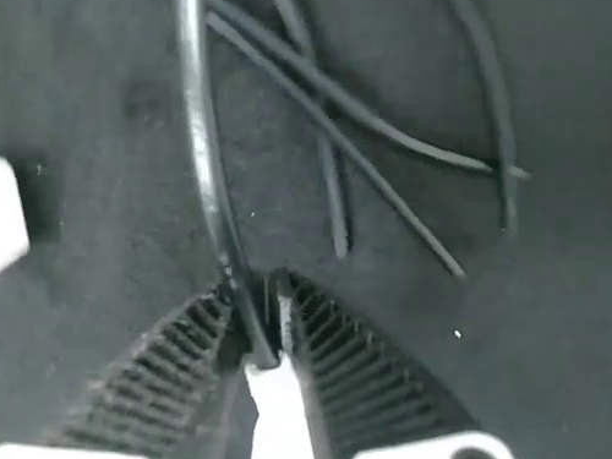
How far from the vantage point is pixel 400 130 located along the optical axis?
0.153 m

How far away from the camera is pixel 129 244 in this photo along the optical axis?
16.8 centimetres

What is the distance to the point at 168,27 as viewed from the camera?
0.141 metres

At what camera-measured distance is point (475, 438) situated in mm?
80

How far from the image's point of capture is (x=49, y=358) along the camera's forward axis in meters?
0.187

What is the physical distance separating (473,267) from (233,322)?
0.289 feet

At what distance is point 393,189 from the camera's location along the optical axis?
160mm

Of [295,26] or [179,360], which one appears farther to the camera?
[295,26]

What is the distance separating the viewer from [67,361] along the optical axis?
18.7cm

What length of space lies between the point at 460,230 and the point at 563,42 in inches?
2.26

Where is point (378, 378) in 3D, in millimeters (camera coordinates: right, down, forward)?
(12, 25, 96)

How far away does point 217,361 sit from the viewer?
102 mm

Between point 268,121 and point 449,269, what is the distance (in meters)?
0.072

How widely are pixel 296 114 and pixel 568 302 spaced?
0.105 metres

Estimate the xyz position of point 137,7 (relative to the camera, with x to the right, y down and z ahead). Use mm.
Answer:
(-43, -56, 139)

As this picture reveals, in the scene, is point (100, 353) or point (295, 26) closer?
point (295, 26)

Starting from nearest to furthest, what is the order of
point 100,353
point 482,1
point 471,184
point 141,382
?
point 141,382
point 482,1
point 471,184
point 100,353
